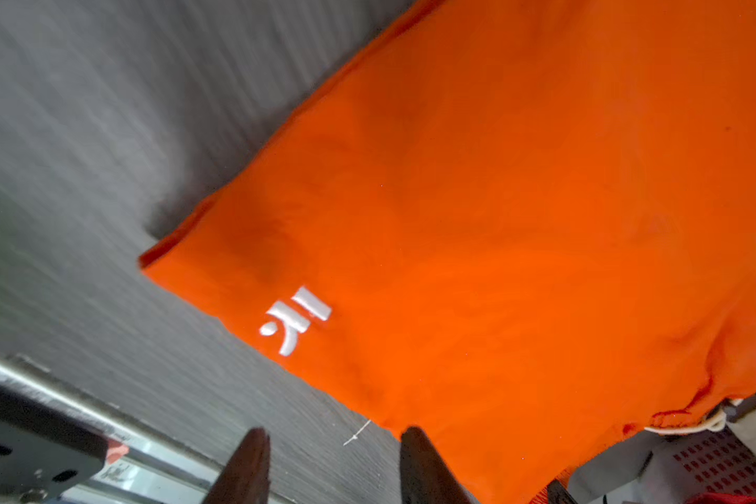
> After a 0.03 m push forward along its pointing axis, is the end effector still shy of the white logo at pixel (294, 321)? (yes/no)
yes
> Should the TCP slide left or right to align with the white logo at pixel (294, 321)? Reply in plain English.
For alignment with the white logo at pixel (294, 321), the direction of travel is left.
